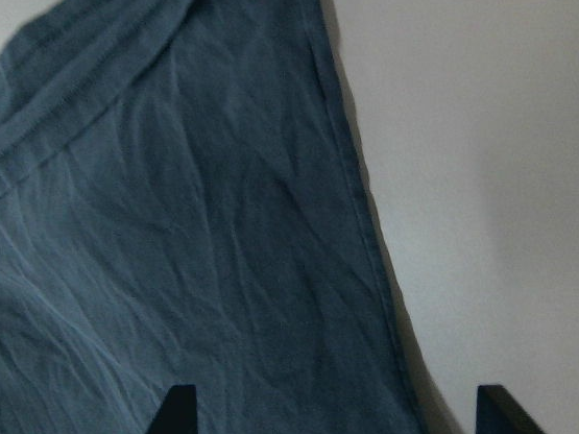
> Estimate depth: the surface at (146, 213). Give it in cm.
27.6
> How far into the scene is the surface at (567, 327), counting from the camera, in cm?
17.3
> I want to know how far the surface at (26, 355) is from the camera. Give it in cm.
36.1
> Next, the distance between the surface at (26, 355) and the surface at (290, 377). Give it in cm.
23.6
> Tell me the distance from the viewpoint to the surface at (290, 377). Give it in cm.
23.1
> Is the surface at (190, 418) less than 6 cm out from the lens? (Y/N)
N.
